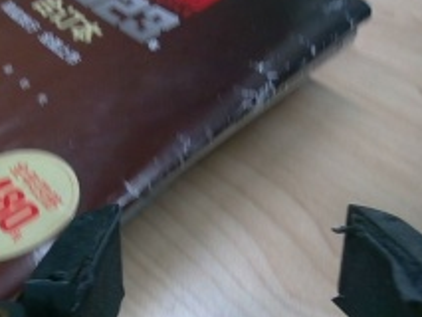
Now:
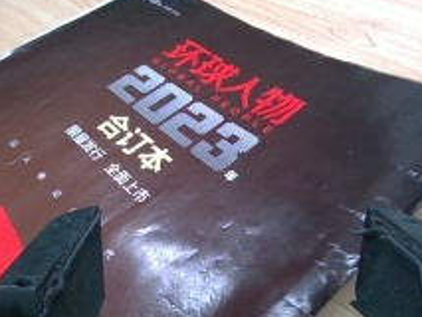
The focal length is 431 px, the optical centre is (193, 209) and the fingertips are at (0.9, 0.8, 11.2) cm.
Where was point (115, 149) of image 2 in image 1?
[49, 23]
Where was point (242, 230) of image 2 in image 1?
[164, 86]
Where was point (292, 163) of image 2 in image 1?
[206, 37]
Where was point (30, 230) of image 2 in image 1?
out of view
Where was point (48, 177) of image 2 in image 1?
out of view
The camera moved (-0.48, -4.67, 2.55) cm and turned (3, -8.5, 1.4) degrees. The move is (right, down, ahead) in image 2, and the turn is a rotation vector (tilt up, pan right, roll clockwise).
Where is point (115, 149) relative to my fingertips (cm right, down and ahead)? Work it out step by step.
Same point in image 1: (49, 23)
Lens distortion: small
With the camera's turn undone = (49, 23) rotated by (-3, 8.5, -1.4) degrees = (115, 58)
Parallax in y = 58 - 149 = -91 px
Pixels from centre = 58 - 209 = -151 px
Depth = (focal length * move down - pixels from centre * move ahead) / parallax = (431 * (-4.67) - (-151) * 2.55) / (-91) = (-2012.77 - (-385.05)) / (-91) = -1627.72 / (-91) = 17.9 cm
Right of the camera = (x - centre x) * depth / focal length = (115 - 193) * 17.9 / 431 = -3.2 cm
Down from the camera = (y - centre y) * depth / focal length = (149 - 209) * 17.9 / 431 = -2.5 cm
Offset = (right, down, depth) - fingertips = (-3.2, -2.5, 17.9) - (0.9, 0.8, 11.2) = (-4.1, -3.3, 6.7) cm
Between the fingers? no
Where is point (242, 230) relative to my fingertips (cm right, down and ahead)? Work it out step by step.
Same point in image 1: (164, 86)
Lens distortion: small
With the camera's turn undone = (164, 86) rotated by (-3, 8.5, -1.4) degrees = (225, 110)
Parallax in y = 110 - 230 = -120 px
Pixels from centre = 110 - 209 = -99 px
Depth = (focal length * move down - pixels from centre * move ahead) / parallax = (431 * (-4.67) - (-99) * 2.55) / (-120) = (-2012.77 - (-252.45)) / (-120) = -1760.32 / (-120) = 14.7 cm
Right of the camera = (x - centre x) * depth / focal length = (242 - 193) * 14.7 / 431 = 1.7 cm
Down from the camera = (y - centre y) * depth / focal length = (230 - 209) * 14.7 / 431 = 0.7 cm
Offset = (right, down, depth) - fingertips = (1.7, 0.7, 14.7) - (0.9, 0.8, 11.2) = (0.8, -0.1, 3.5) cm
Between the fingers? no
